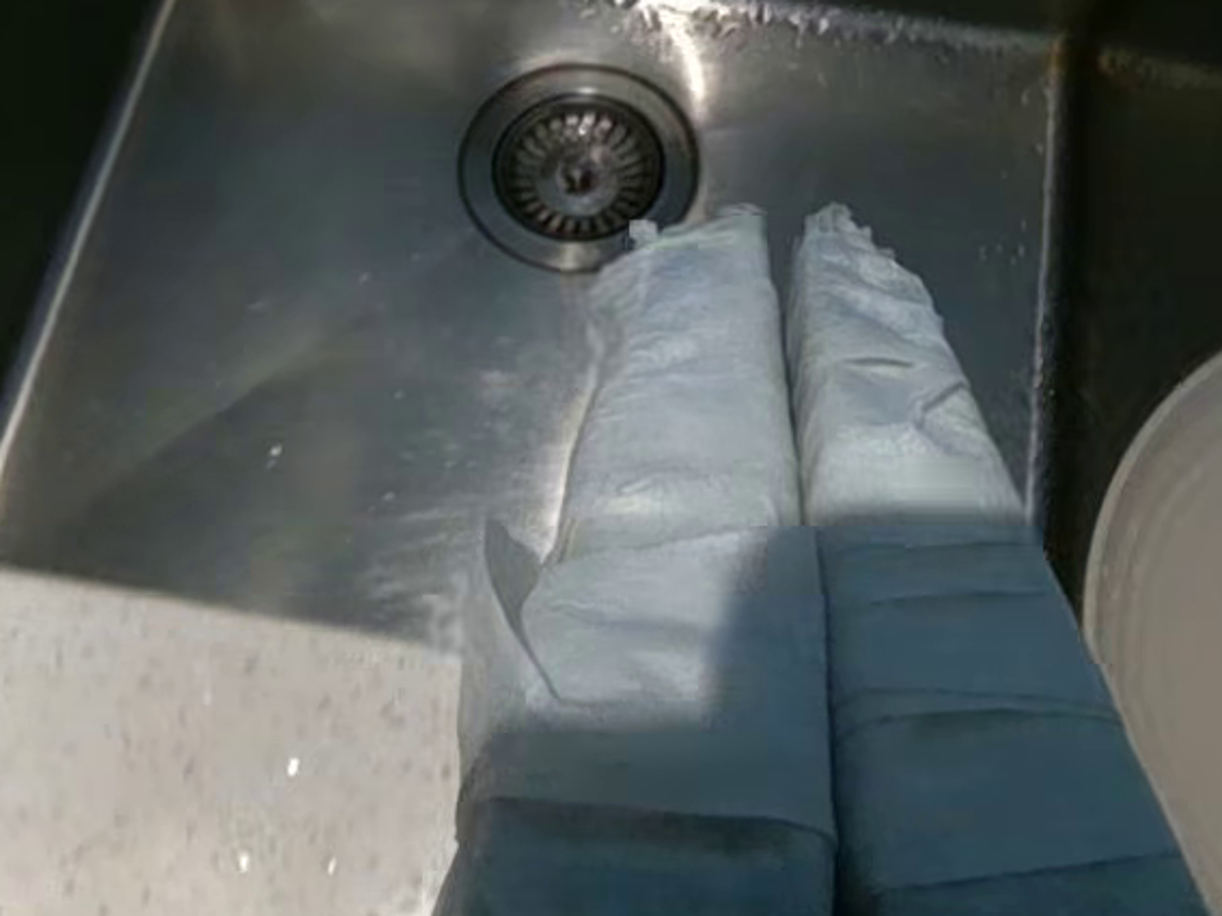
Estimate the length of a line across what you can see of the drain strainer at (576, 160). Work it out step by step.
Actual size ≈ 11.3 cm
Edges: (474, 219), (673, 106)
Size in the image = √((673 − 474)² + (219 − 106)²) = 229 px
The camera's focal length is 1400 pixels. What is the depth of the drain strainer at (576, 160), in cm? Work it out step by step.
Distance from the camera = focal length × actual size / size in the image = 1400 × 11.3 / 229 = 69.1 cm
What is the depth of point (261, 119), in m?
0.70
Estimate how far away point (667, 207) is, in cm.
66.7
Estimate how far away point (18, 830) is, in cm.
35.9
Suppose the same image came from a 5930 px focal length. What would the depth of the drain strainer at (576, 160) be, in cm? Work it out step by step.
Distance from the camera = focal length × actual size / size in the image = 5930 × 11.3 / 229 = 292.6 cm
